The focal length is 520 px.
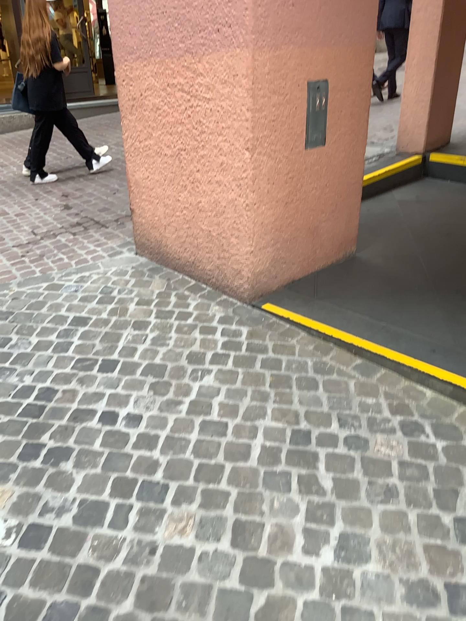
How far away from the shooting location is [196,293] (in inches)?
109

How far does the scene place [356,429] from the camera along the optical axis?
189cm

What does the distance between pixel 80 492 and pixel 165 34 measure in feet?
6.64

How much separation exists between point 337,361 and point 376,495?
2.25 feet

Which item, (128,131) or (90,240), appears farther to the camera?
(90,240)

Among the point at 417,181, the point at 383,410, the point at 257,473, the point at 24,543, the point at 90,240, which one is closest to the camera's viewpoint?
the point at 24,543

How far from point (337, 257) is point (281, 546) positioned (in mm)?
1903

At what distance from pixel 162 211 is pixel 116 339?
2.74 feet

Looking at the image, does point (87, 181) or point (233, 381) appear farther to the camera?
point (87, 181)

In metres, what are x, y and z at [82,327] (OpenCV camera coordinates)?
(-0.73, 0.12, 2.53)

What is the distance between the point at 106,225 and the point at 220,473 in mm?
2461

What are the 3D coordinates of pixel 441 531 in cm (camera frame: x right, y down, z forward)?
(62, 68, 154)

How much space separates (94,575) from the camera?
4.79 feet

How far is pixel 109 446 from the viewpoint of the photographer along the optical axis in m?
1.87

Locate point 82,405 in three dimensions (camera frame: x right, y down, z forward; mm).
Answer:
(-594, 403, 2055)

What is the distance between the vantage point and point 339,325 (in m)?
2.41

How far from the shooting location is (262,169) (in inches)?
95.1

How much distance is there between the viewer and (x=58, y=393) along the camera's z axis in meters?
2.12

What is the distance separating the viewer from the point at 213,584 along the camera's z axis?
1.42 meters

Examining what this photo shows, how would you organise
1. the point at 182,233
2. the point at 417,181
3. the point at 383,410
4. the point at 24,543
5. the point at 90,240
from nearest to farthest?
the point at 24,543
the point at 383,410
the point at 182,233
the point at 90,240
the point at 417,181

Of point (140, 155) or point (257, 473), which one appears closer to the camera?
point (257, 473)

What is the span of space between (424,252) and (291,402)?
1.66 metres

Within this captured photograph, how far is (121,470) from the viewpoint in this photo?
1.77 meters
